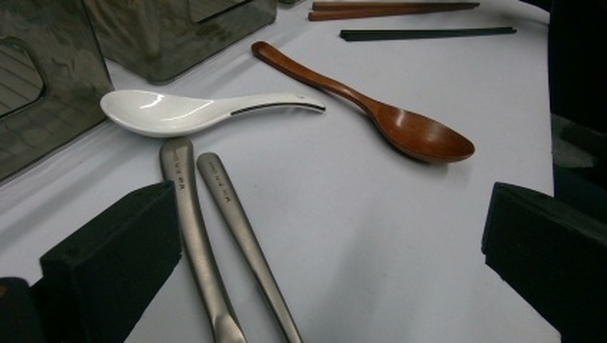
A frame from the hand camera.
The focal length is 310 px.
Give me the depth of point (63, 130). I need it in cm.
16.4
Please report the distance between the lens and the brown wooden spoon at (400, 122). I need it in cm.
21.4
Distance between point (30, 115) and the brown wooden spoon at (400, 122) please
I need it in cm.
20.7
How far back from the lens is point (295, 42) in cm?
28.2
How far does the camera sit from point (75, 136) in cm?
17.2
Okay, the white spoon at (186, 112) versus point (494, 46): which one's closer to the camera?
white spoon at (186, 112)
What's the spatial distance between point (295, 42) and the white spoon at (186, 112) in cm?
14.0
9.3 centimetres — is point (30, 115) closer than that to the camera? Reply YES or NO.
NO
